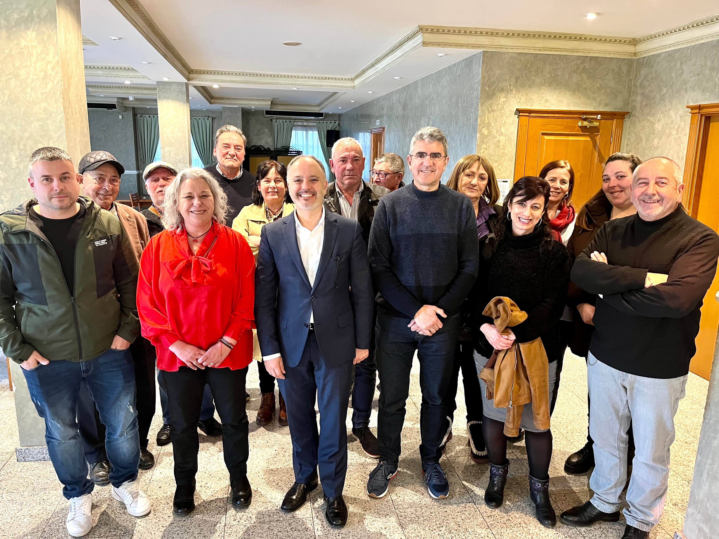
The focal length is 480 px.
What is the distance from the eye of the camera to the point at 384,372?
238 centimetres

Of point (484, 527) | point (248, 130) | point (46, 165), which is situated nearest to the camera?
point (46, 165)

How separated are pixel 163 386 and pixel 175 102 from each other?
737 cm

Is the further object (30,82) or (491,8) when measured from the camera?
(491,8)

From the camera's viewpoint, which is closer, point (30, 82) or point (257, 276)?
point (257, 276)

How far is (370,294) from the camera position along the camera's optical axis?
7.20 feet

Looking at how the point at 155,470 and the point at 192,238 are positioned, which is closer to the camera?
the point at 192,238

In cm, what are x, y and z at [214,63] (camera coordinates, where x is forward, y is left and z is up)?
(758, 229, 327)

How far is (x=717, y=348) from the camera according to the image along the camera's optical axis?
1.84m

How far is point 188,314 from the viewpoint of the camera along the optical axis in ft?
6.73

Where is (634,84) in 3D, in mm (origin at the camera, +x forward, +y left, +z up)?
(5379, -3101, 2085)

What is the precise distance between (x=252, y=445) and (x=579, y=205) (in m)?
4.73

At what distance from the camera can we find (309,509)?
2324 mm

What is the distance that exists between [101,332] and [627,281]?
2207mm

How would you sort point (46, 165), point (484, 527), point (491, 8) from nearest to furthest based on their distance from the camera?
1. point (46, 165)
2. point (484, 527)
3. point (491, 8)

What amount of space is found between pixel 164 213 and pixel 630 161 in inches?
90.6

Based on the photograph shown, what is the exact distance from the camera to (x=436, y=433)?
7.96ft

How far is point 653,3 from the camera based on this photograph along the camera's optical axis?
13.4ft

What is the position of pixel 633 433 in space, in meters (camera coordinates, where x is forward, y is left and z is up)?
(2.07, -1.19, -0.71)

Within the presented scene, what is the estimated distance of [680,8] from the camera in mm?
4168

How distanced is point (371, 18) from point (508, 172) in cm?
225

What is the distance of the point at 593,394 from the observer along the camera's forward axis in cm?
221

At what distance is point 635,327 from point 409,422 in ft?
5.50
